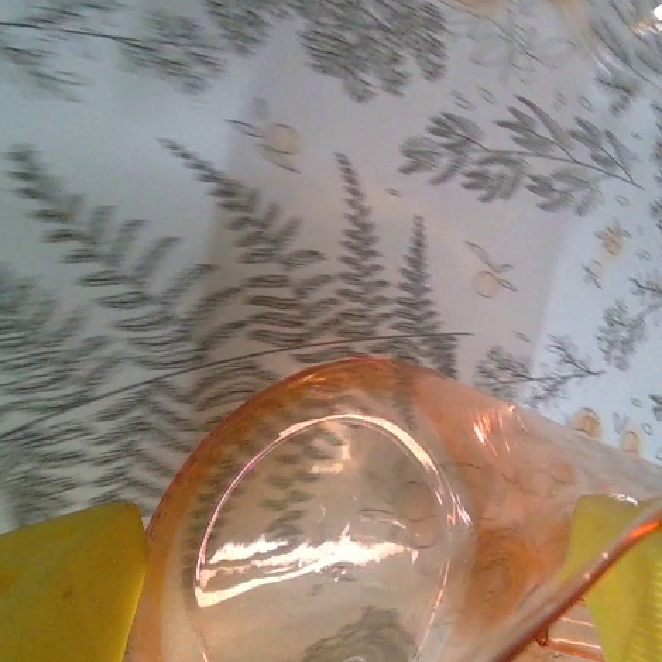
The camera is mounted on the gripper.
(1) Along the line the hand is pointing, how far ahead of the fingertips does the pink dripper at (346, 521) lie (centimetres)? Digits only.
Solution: 3.4
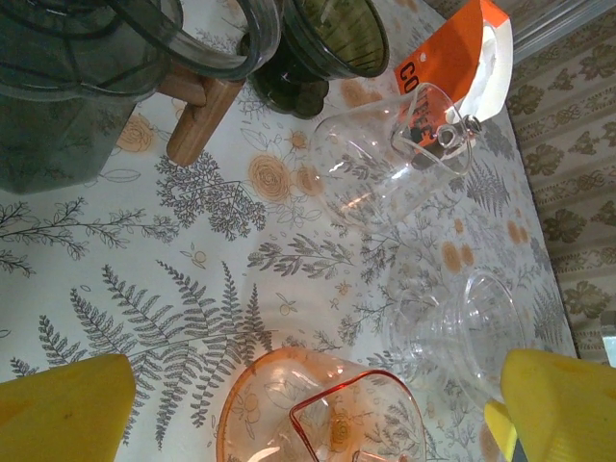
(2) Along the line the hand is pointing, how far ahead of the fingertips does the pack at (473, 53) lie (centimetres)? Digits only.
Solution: 36.3
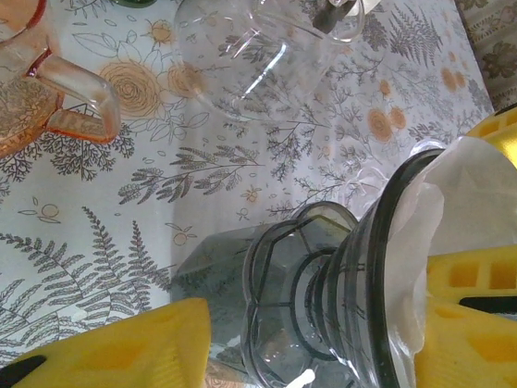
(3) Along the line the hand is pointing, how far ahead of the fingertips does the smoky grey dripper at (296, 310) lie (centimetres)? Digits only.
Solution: 4.7
